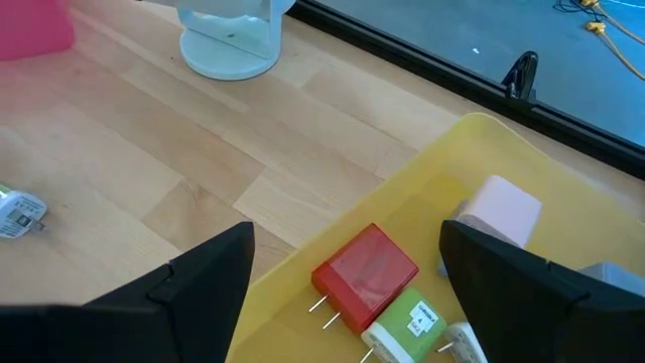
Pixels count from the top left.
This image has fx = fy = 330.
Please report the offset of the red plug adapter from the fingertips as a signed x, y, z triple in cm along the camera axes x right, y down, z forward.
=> (1.2, 4.3, 9.4)
